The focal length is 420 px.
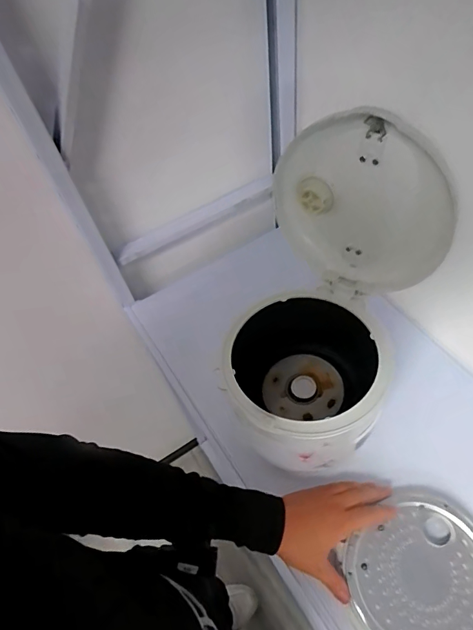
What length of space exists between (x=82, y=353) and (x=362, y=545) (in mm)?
670

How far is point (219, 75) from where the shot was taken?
0.780 metres

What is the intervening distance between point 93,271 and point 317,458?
0.550 meters

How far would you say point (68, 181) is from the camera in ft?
2.184

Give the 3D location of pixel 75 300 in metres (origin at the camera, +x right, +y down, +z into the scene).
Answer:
(-0.323, -0.026, 0.865)

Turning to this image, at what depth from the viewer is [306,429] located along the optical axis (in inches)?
17.78

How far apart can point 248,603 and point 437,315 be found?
46.94 inches

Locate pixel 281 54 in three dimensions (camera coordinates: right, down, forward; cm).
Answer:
(7.1, -39.9, 67.0)

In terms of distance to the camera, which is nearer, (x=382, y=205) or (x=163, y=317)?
(x=382, y=205)

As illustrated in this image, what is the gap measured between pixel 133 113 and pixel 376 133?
0.506 metres

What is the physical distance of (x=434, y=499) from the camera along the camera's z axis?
1.743ft

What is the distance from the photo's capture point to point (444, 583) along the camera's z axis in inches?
18.82

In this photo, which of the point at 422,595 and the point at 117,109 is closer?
the point at 422,595

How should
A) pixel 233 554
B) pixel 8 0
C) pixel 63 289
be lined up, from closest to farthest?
pixel 8 0
pixel 63 289
pixel 233 554

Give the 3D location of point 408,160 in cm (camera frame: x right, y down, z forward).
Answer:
(17.8, -15.8, 43.2)

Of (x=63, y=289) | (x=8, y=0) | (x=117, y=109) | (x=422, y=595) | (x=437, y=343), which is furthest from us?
(x=63, y=289)

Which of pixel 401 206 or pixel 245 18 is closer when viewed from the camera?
pixel 401 206

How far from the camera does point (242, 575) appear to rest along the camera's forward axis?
1345 millimetres

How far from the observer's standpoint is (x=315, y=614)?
1226 mm

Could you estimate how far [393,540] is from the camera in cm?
51.4

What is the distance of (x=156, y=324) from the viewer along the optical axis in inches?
34.98

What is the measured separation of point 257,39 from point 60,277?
1.849ft

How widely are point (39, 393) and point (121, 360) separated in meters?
0.204
